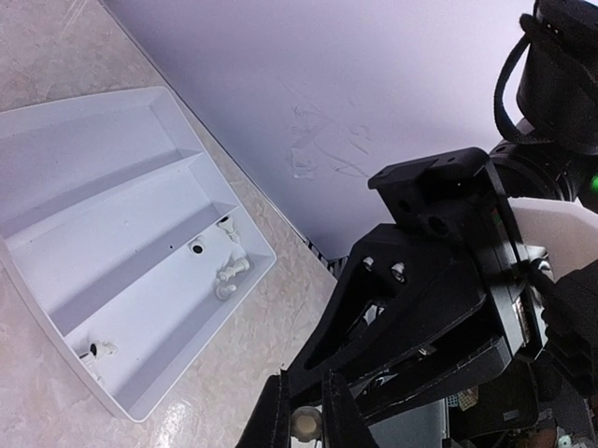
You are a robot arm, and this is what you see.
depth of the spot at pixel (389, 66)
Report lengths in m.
Around 0.443 m.
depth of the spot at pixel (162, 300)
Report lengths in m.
Around 0.289 m.
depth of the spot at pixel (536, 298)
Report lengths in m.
Around 0.107 m.
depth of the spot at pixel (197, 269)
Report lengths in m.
Around 0.342 m.
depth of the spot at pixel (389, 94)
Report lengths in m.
Around 0.468 m.
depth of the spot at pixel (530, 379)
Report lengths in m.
Around 1.338 m.
